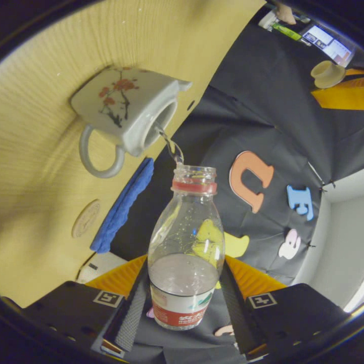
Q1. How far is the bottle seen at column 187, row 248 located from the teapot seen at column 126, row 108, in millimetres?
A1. Best guess: 109mm.

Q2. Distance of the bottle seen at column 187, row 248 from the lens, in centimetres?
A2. 10.4cm from the camera.

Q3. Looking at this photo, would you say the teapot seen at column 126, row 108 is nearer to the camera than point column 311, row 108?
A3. Yep.

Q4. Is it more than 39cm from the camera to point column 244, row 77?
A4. Yep.

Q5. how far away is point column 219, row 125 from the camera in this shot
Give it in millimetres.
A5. That's 898mm.

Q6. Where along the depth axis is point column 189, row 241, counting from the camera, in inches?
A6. Roughly 4.1in from the viewpoint.

